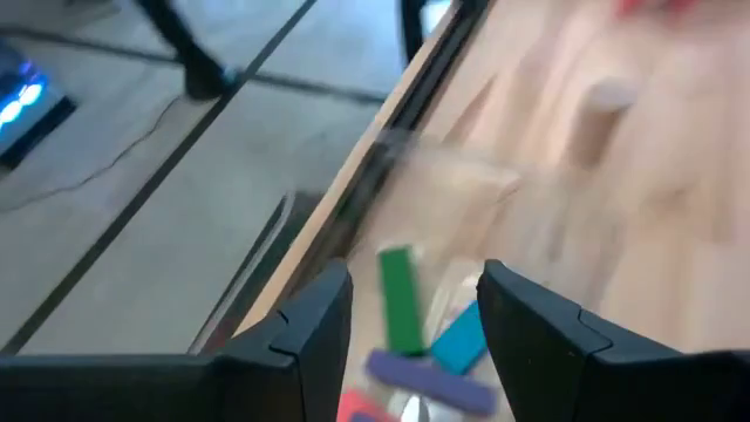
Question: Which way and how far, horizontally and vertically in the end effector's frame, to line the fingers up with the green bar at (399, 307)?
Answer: 0.3 centimeters to the right, then 8.7 centimeters down

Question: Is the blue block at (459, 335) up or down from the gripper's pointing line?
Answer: Down

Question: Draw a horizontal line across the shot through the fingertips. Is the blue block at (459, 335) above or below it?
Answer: Below

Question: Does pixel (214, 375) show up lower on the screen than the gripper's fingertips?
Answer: Yes

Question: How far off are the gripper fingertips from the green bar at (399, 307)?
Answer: About 14.6 centimeters

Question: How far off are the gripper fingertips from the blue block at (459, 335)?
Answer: About 14.0 centimeters

